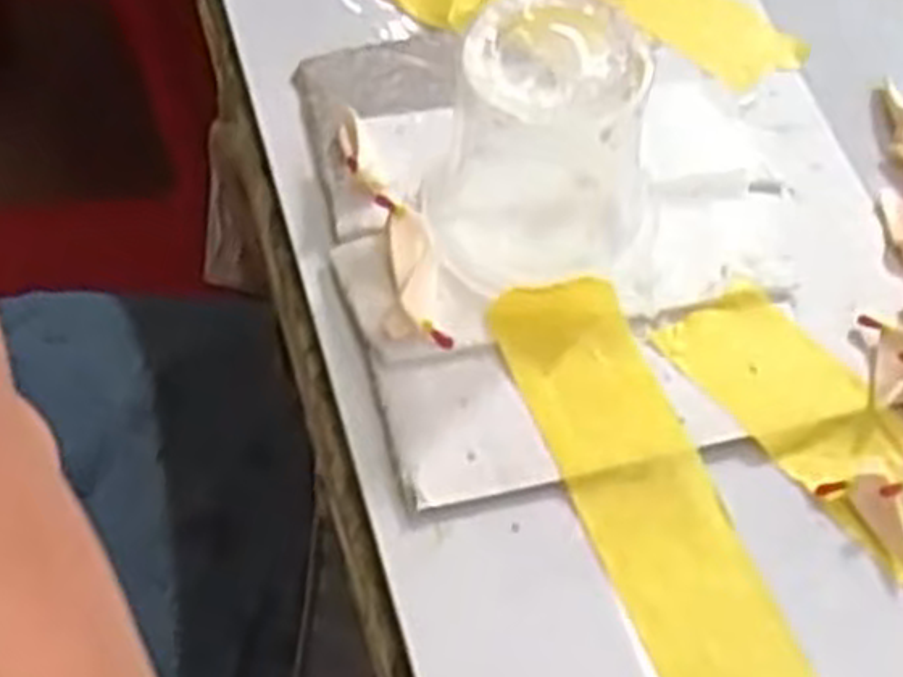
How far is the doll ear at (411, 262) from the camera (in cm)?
18.8
